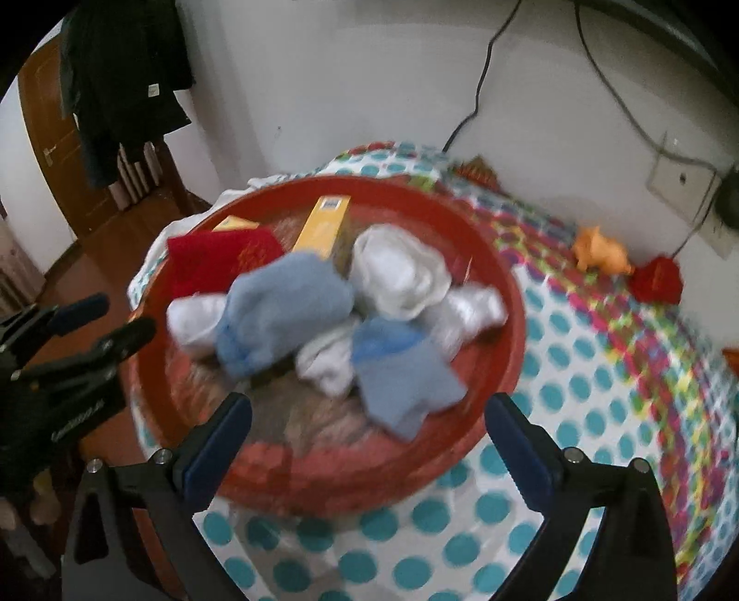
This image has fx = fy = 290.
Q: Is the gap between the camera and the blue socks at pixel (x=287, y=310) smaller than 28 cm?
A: Yes
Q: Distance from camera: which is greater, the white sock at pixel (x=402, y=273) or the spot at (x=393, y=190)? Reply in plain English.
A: That's the spot at (x=393, y=190).
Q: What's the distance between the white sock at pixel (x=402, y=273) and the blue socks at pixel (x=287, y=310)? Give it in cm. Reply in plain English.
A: That's roughly 7.2 cm.
